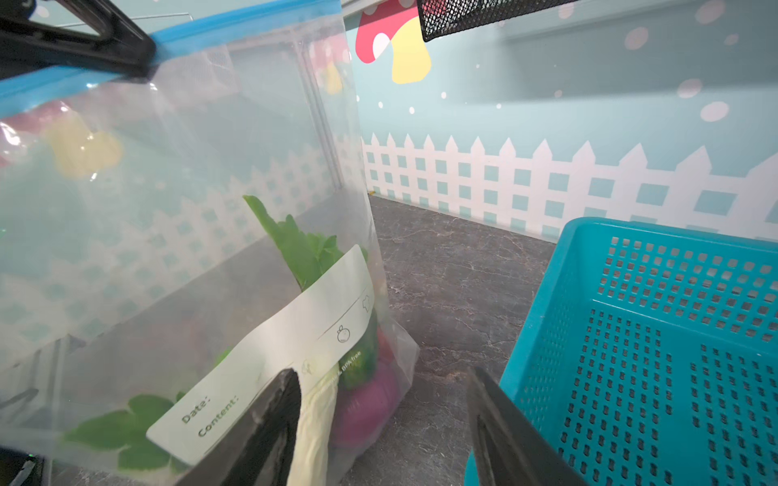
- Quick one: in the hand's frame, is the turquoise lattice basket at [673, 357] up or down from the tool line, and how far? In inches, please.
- Move the gripper 6.4 inches down.
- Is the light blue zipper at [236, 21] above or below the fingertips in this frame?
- In the frame, the light blue zipper at [236, 21] is above the fingertips.
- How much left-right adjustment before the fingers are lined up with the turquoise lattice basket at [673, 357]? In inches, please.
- Should be 12.8 inches to the right.
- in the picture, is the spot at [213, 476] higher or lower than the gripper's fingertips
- The spot at [213, 476] is lower in the picture.
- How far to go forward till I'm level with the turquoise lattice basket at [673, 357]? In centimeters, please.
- 14.4 centimeters or so.
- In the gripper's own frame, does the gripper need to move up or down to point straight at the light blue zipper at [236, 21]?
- It's up in the gripper's frame.
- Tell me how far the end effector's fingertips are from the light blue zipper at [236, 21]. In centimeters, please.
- About 17.1 centimeters straight-line.
